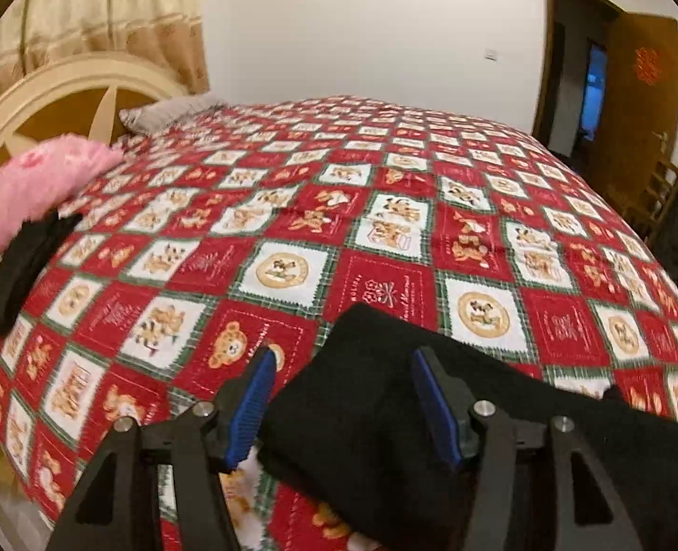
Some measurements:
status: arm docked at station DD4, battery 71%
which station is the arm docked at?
DD4
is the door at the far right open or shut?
open
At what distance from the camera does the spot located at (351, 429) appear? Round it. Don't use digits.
Fifteen centimetres
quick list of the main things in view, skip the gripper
bed, patterned bedspread, black cloth, pillow, pink plush item, curtain, door, chair
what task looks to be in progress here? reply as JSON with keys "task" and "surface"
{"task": "handling black cloth", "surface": "bed"}
